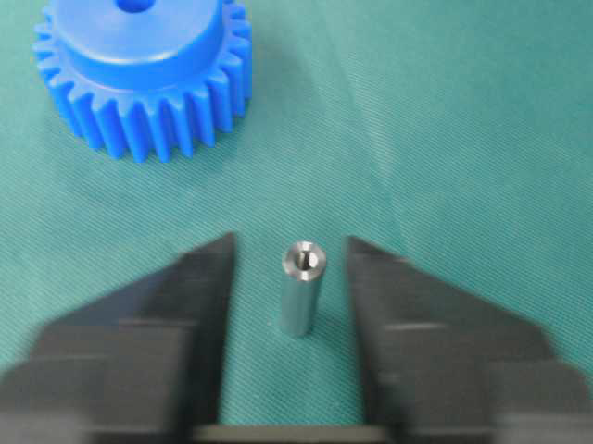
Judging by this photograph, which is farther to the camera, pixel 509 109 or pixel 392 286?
pixel 509 109

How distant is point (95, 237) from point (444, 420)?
0.163 meters

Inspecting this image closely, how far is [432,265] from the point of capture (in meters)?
0.214

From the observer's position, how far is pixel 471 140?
241mm

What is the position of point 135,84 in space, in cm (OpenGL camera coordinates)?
(-5.3, 5.0, -20.5)

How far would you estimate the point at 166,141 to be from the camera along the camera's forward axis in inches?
8.76

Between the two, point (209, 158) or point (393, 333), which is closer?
point (393, 333)

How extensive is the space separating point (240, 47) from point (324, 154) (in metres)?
0.051

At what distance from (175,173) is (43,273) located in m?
0.059

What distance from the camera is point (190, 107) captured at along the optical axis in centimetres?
21.7

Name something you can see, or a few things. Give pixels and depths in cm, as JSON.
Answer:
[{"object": "medium gear", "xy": [143, 69], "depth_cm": 20.0}, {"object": "shaft", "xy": [301, 289], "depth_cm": 16.3}, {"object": "green cloth", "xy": [463, 138], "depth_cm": 24.2}]

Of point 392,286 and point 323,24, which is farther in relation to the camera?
point 323,24

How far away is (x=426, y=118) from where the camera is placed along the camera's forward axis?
24.6 cm

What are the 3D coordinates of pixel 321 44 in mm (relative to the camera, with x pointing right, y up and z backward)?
(12, 81, -262)

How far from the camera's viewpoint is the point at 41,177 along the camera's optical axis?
0.736ft

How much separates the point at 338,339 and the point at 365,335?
72mm

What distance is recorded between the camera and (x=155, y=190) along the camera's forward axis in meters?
0.224

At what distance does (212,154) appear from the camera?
0.764 feet
